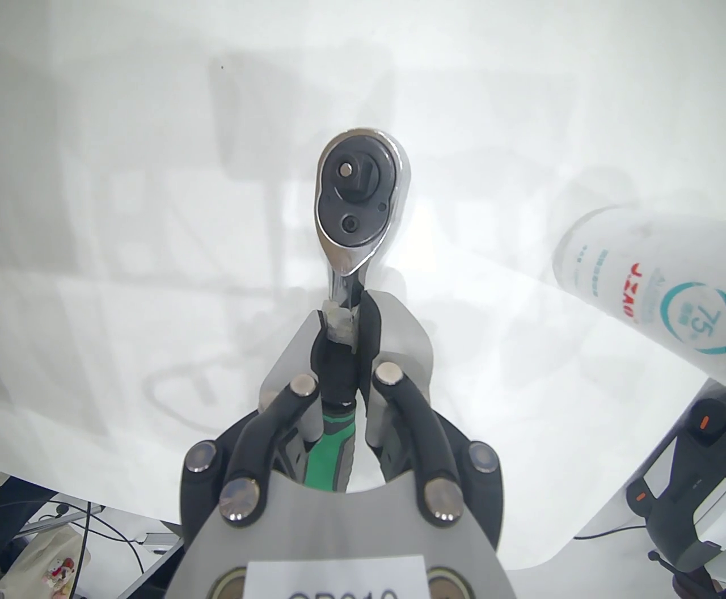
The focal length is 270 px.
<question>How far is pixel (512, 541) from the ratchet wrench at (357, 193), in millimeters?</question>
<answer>Straight line: 278 mm.</answer>
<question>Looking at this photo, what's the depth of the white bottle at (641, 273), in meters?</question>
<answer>The depth is 0.079 m.</answer>
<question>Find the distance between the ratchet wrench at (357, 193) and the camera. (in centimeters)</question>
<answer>Around 9.2 cm.</answer>
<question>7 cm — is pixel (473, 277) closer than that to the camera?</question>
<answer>no</answer>
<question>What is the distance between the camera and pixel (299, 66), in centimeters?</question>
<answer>I'd estimate 9.4 cm.</answer>
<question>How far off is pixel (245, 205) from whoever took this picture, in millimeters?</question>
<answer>Somewhere near 115 mm.</answer>
